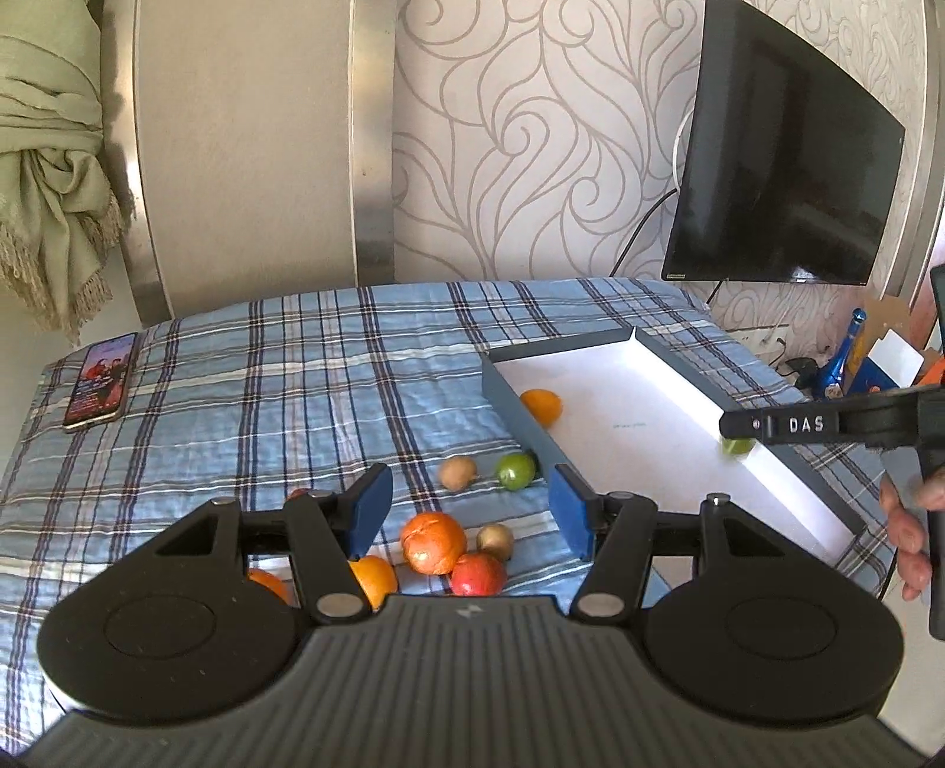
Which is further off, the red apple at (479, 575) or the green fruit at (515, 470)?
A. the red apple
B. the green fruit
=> B
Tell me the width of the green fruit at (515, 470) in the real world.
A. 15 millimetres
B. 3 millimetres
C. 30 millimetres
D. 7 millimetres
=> C
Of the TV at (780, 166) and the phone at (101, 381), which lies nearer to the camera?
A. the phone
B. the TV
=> A
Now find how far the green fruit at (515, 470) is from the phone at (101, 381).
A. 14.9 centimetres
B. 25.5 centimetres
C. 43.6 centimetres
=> C
